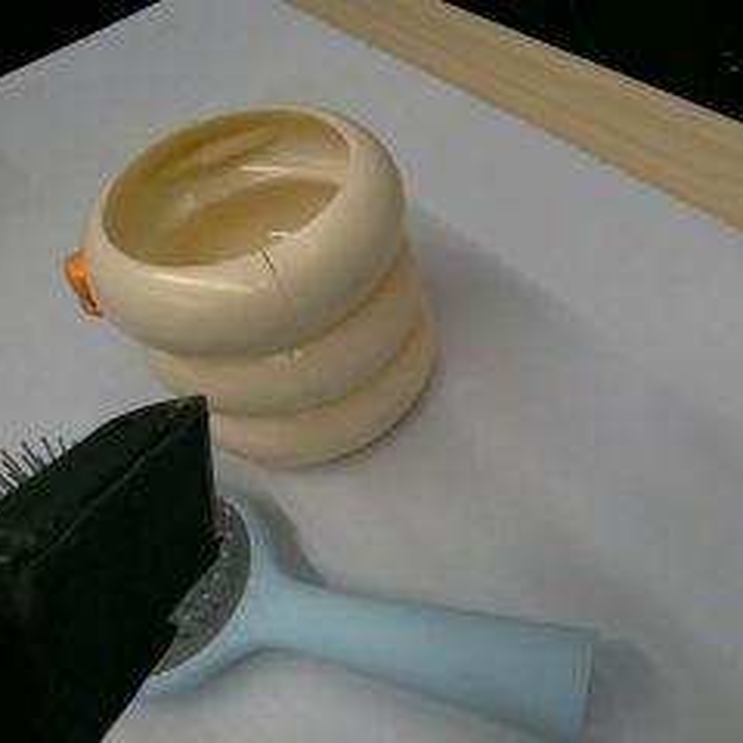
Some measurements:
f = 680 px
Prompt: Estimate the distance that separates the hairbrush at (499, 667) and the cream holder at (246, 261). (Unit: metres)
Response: 0.130 m

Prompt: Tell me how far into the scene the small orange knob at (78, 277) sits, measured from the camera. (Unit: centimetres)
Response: 20.0 cm

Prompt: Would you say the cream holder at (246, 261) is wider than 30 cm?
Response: No

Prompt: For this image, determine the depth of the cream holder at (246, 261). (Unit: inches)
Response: 7.2 in

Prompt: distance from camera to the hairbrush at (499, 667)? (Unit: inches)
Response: 7.2 in

